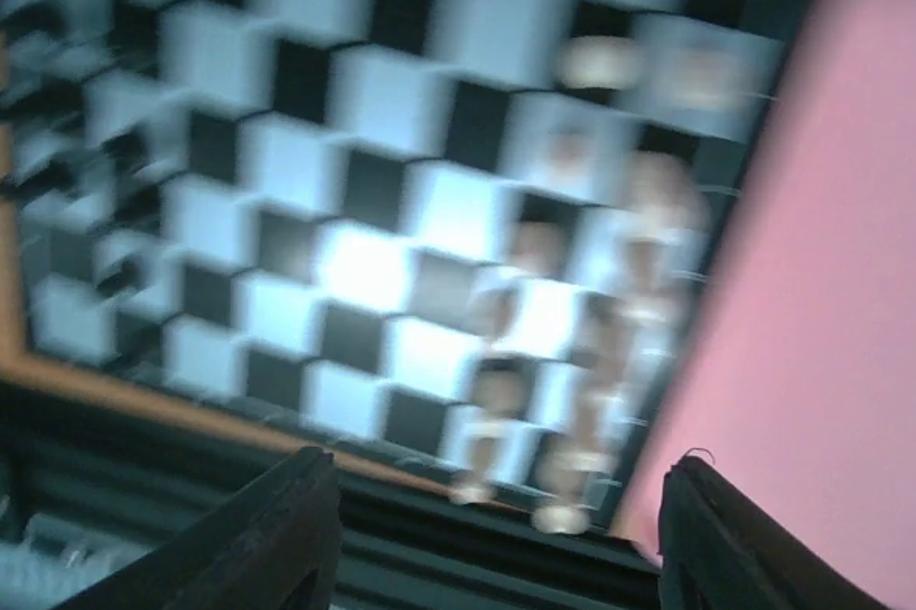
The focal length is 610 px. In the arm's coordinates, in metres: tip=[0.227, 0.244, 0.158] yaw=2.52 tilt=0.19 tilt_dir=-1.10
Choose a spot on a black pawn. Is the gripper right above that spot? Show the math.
Black pawn: at (122, 279)
Spot straight below the gripper: (570, 238)
Offset right in the image ≈ -0.187 m
Offset up in the image ≈ -0.028 m
Image right, in the arm's axes = (cos(yaw), sin(yaw)) = (cos(2.52), sin(2.52)) = (-0.813, 0.582)
Image up, in the arm's axes = (-sin(yaw), cos(yaw)) = (-0.582, -0.813)
Move = offset right · image right + offset up · image up = -0.187 · (-0.813, 0.582) + (-0.028) · (-0.582, -0.813) = (0.168, -0.086) m
Target = tip + move = (0.227, 0.244) + (0.168, -0.086) = (0.395, 0.158) m
Length of the move = √(0.168² + (-0.086)²) = 0.189 m
Lined up (within 0.02 m)? 0.189 ≥ 0.02, so no
